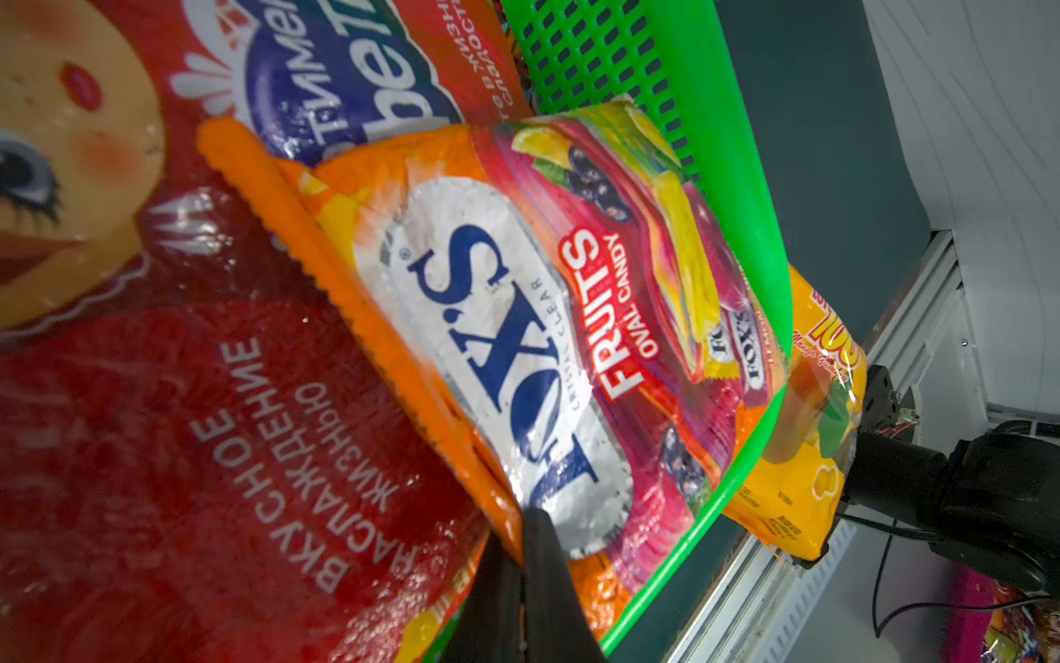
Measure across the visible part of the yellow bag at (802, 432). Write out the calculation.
Actual size ≈ 14.3 cm
Opposite edges: (772, 544), (835, 312)
Size in the image = √((835 − 772)² + (544 − 312)²) = 240 px
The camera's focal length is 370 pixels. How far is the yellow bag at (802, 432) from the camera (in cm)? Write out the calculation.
Distance from the camera = focal length × actual size / size in the image = 370 × 14.3 / 240 = 22.0 cm
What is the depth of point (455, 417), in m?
0.074
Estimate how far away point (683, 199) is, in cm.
12.0
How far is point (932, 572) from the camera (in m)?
0.474
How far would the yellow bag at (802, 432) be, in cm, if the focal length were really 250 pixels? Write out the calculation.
Distance from the camera = focal length × actual size / size in the image = 250 × 14.3 / 240 = 14.9 cm
